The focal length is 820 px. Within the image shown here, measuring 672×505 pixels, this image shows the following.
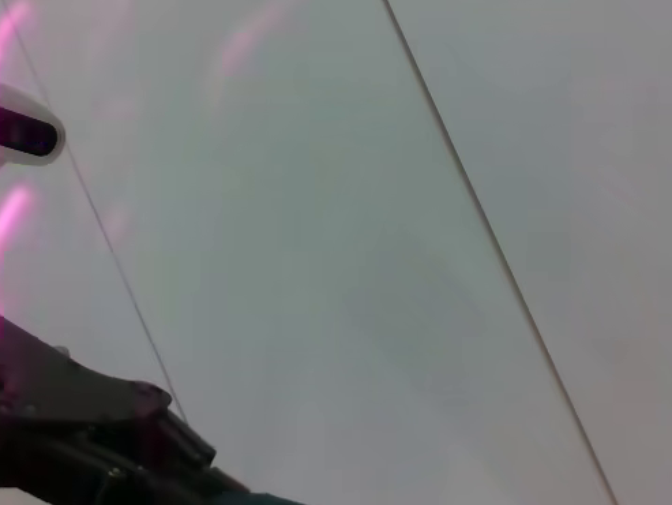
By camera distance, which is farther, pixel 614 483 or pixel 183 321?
pixel 183 321

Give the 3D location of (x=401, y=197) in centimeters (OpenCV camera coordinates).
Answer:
(4.1, -3.5, 51.8)

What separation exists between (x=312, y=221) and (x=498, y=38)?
0.184 metres

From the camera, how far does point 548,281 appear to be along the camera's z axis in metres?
0.467

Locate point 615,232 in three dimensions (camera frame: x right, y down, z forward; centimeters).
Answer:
(14.6, -1.0, 43.7)

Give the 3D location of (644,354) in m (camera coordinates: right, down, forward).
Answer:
(0.162, 0.053, 0.443)

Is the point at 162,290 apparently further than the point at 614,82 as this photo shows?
Yes

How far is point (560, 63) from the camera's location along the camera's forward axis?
43.2 centimetres

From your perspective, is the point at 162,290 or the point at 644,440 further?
the point at 162,290

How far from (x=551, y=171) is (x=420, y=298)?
12.4 cm

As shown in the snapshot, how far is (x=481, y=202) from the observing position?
483mm

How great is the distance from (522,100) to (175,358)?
1.306 ft

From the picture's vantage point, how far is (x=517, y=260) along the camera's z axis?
1.560ft

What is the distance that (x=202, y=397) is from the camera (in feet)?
2.305

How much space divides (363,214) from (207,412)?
261 millimetres

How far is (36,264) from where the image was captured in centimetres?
82.5

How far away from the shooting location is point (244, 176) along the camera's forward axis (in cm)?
60.2

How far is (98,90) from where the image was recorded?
687 millimetres

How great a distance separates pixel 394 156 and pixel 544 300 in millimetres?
126

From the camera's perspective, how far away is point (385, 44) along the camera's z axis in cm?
49.7

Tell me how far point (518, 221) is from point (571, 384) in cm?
9.7
